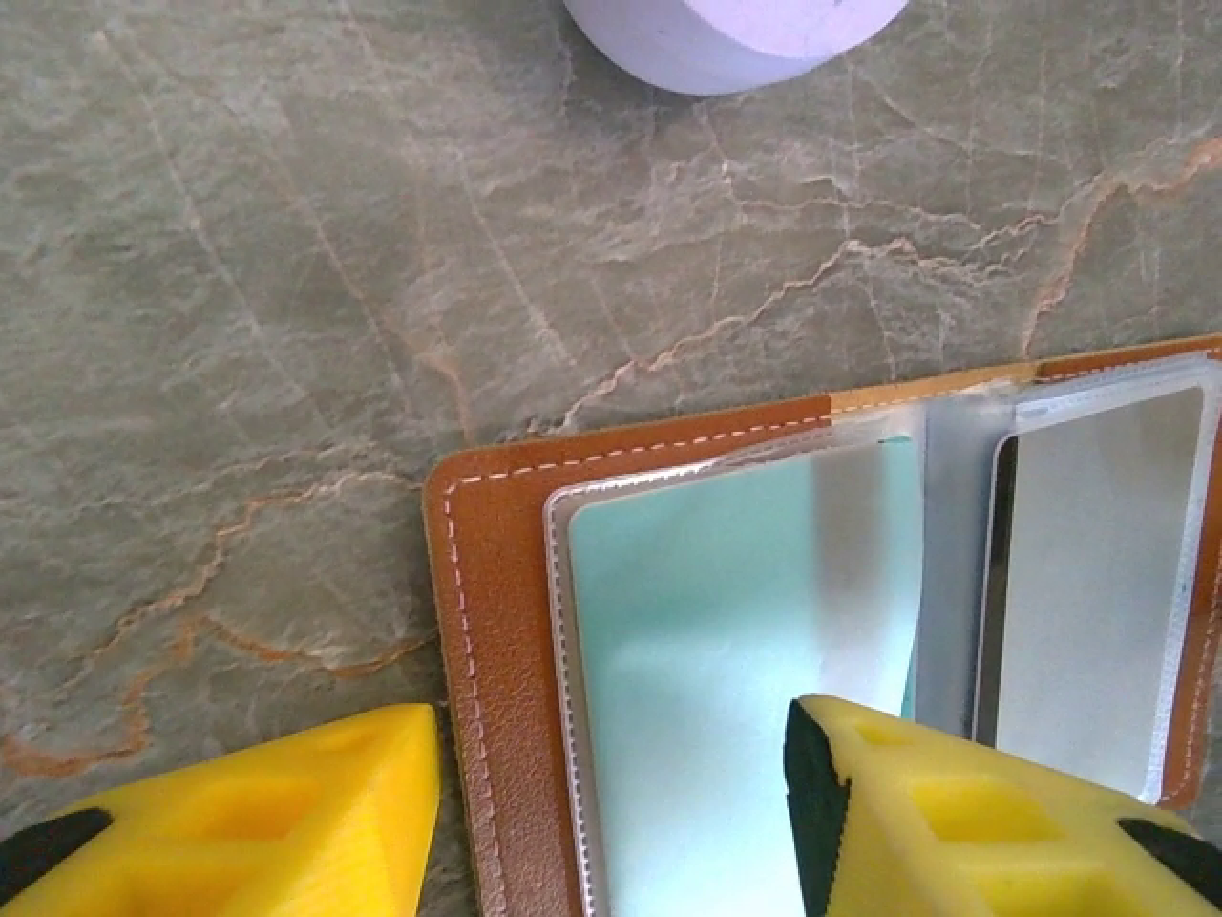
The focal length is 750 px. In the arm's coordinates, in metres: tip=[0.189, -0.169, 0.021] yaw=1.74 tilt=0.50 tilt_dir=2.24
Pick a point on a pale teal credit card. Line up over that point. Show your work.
Pale teal credit card: at (736, 593)
Where the gripper would land: (600, 725)
Gap right in the image ≈ 0.019 m
Gap up in the image ≈ 0.015 m
Image right, in the arm's axes = (cos(yaw), sin(yaw)) = (cos(1.74), sin(1.74)) = (-0.168, 0.986)
Image up, in the arm's axes = (-sin(yaw), cos(yaw)) = (-0.986, -0.168)
Move = gap right * image right + gap up * image up = 0.019 * (-0.168, 0.986) + 0.015 * (-0.986, -0.168) = (-0.018, 0.016) m
New position = tip + move = (0.189, -0.169) + (-0.018, 0.016) = (0.171, -0.153) m
Length of the move = sqrt((-0.018)^2 + 0.016^2) = 0.024 m
Lined up before the move (within 0.02 m)? 0.024 >= 0.02, so no
